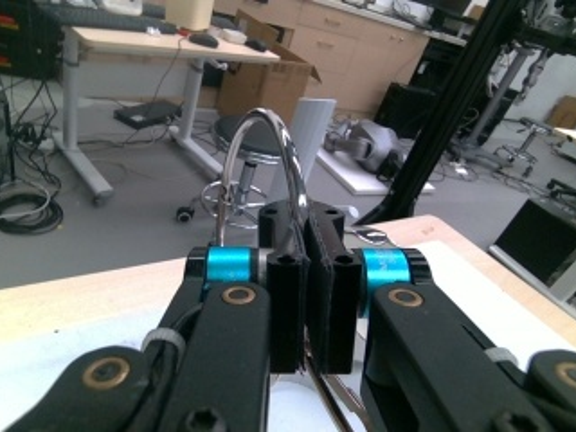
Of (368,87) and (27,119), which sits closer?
(27,119)

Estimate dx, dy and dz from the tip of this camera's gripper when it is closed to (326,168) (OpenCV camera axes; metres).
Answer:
(0.225, -0.293, 2.252)

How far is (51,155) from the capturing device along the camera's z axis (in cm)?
164.1

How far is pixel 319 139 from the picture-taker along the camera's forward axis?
0.22 metres

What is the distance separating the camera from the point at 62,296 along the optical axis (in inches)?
14.78

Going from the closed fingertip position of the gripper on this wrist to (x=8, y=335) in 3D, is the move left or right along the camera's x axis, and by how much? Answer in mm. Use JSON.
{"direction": "left", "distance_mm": 243}

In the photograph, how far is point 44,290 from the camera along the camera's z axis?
37.4 cm

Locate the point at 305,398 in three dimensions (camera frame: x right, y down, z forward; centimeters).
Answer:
(1.5, 16.5, 35.5)

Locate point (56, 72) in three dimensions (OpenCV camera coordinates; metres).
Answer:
(-1.359, -0.842, 2.175)

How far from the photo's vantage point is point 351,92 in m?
3.17

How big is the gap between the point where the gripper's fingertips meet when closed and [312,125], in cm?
11.2

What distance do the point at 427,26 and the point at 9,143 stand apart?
10.599 ft

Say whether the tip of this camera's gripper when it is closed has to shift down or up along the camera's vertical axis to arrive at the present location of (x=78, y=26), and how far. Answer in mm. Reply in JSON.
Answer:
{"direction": "up", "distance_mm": 572}

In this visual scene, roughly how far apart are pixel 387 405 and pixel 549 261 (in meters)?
2.25

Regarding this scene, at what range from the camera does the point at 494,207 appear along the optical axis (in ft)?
8.88

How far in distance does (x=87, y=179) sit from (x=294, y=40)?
1.74 metres

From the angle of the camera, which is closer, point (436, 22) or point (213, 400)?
point (213, 400)

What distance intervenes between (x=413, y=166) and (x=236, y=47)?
2.653ft

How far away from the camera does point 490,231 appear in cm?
236.1

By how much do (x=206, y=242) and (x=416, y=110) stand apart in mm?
2334

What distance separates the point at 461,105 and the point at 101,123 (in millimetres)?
1732

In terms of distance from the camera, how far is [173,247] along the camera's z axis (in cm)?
143.2

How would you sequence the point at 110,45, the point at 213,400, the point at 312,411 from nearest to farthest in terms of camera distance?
the point at 213,400, the point at 312,411, the point at 110,45

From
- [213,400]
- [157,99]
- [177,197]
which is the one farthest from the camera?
[157,99]

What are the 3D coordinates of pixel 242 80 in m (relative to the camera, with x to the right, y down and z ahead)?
(-0.274, -0.804, 2.286)

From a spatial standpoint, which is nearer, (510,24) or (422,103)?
(510,24)

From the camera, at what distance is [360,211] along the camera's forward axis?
6.820 feet
